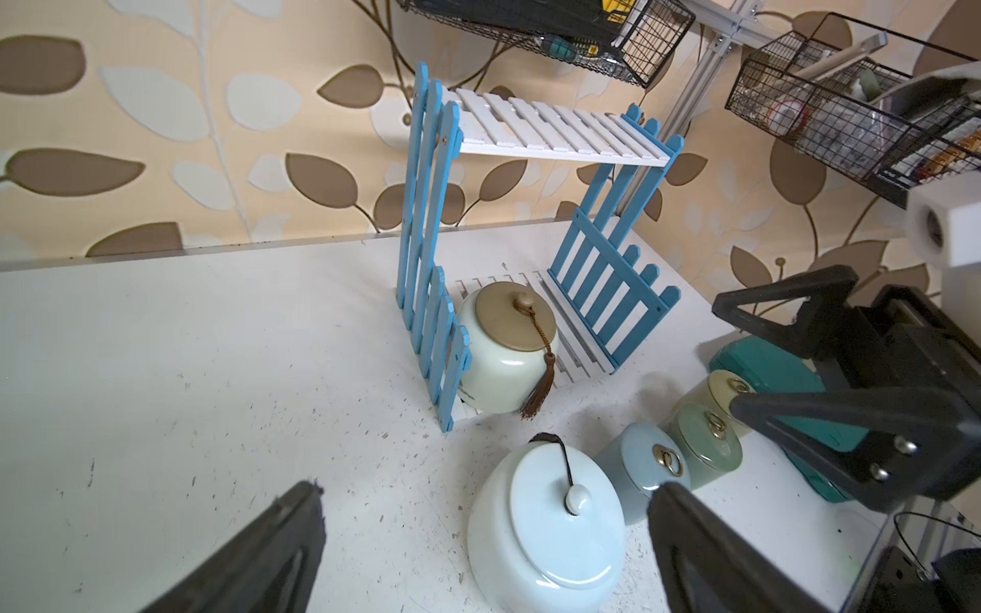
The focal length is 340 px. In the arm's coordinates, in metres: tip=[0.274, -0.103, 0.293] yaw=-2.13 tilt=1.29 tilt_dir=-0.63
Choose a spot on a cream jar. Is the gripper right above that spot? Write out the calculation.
Cream jar: pixel (504, 351)
Going straight down, the gripper lands: below the picture
Gap right in the picture ≈ 0.061 m
Gap up in the picture ≈ 0.194 m
Picture right, in the arm's axes = (cos(yaw), sin(yaw)) = (cos(-2.13), sin(-2.13)) = (-0.531, -0.848)
Picture up, in the arm's axes = (-sin(yaw), cos(yaw)) = (0.848, -0.531)
Move = gap right × picture right + gap up × picture up = 0.061 × (-0.531, -0.848) + 0.194 × (0.848, -0.531) = (0.132, -0.155) m
New position = tip + move = (0.274, -0.103) + (0.132, -0.155) = (0.406, -0.258) m
Distance to move = √(0.132² + (-0.155)²) = 0.204 m
Lined up (within 0.02 m)? 0.204 ≥ 0.02, so no
